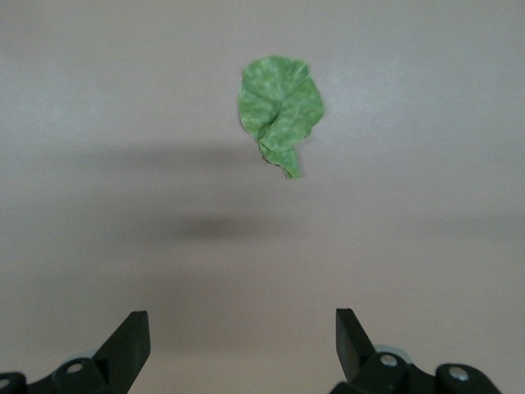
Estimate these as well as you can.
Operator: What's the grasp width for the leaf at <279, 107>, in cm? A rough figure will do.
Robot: 10 cm
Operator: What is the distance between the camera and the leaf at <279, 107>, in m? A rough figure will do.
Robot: 0.39 m
